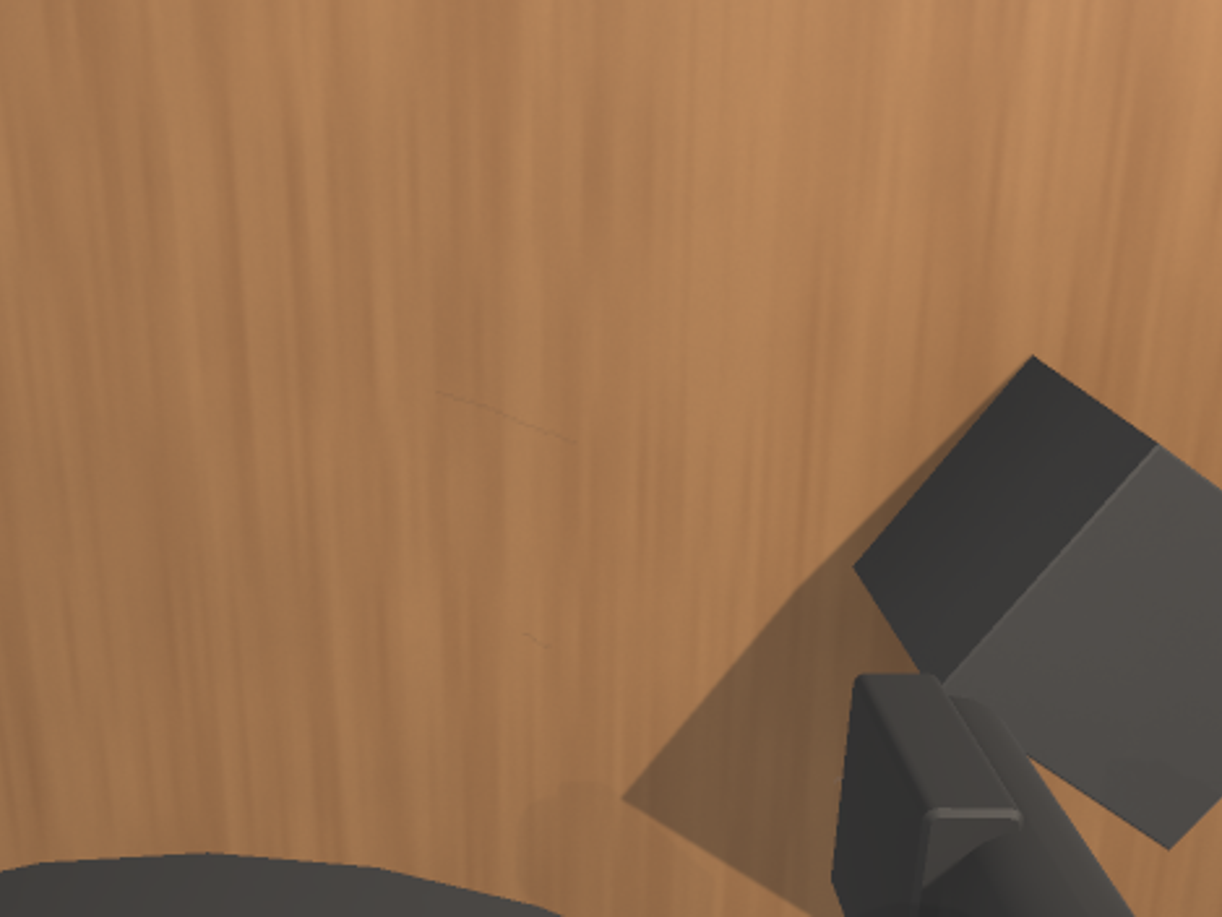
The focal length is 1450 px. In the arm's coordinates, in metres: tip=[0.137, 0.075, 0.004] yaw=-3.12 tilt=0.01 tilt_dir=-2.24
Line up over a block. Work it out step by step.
Block: at (1095, 603)
Spot straight below the gripper: (398, 429)
Gap right in the image ≈ 0.093 m
Gap up in the image ≈ -0.009 m
Image right, in the arm's axes = (cos(yaw), sin(yaw)) = (cos(-3.12), sin(-3.12)) = (-1.000, -0.022)
Image up, in the arm's axes = (-sin(yaw), cos(yaw)) = (0.022, -1.000)
Move = gap right * image right + gap up * image up = 0.093 * (-1.000, -0.022) + (-0.009) * (0.022, -1.000) = (-0.093, 0.007) m
Target = tip + move = (0.137, 0.075) + (-0.093, 0.007) = (0.044, 0.082) m
Length of the move = sqrt((-0.093)^2 + 0.007^2) = 0.093 m
Lined up before the move (within 0.02 m)? 0.093 >= 0.02, so no
